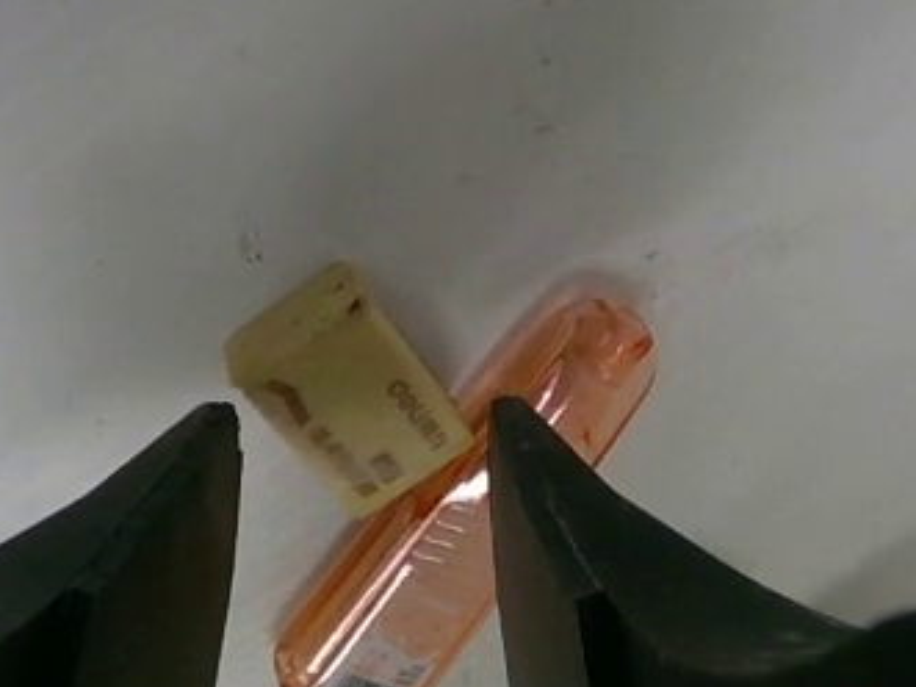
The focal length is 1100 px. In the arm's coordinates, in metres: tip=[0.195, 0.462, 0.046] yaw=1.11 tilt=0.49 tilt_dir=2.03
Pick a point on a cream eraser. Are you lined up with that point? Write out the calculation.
Cream eraser: pixel (325, 367)
Where the gripper would land: (349, 399)
Offset right in the picture ≈ -0.004 m
Offset up in the picture ≈ 0.006 m
Picture right, in the arm's axes = (cos(yaw), sin(yaw)) = (cos(1.11), sin(1.11)) = (0.445, 0.896)
Picture up, in the arm's axes = (-sin(yaw), cos(yaw)) = (-0.896, 0.445)
Move = offset right × picture right + offset up × picture up = -0.004 × (0.445, 0.896) + 0.006 × (-0.896, 0.445) = (-0.007, -0.001) m
New position = tip + move = (0.195, 0.462) + (-0.007, -0.001) = (0.188, 0.461) m
Length of the move = √((-0.007)² + (-0.001)²) = 0.007 m
Lined up (within 0.02 m)? 0.007 < 0.02, so yes
